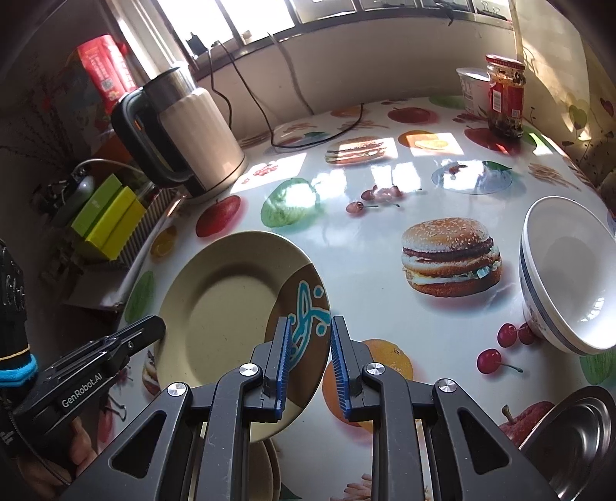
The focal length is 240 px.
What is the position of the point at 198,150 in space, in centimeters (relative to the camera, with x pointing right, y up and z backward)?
(-17.2, 17.5, -31.5)

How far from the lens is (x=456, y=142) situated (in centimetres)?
26.2

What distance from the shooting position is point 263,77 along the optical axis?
0.427 metres

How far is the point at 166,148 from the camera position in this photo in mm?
284

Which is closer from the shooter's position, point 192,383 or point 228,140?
point 192,383

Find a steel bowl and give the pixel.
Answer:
[578, 439]

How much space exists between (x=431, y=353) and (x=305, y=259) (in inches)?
4.34

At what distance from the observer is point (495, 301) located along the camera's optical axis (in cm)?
14.1

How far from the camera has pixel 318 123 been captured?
423mm

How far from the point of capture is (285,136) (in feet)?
1.426

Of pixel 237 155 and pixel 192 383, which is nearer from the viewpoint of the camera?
pixel 192 383

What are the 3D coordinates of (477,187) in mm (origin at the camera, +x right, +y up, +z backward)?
(191, 84, -206)

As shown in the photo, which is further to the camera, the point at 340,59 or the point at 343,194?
the point at 340,59

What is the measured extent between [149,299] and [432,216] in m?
0.371

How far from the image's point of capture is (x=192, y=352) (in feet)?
0.510

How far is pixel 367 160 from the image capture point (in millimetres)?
292

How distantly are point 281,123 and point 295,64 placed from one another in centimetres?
16.0

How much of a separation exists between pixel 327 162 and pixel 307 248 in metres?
0.156
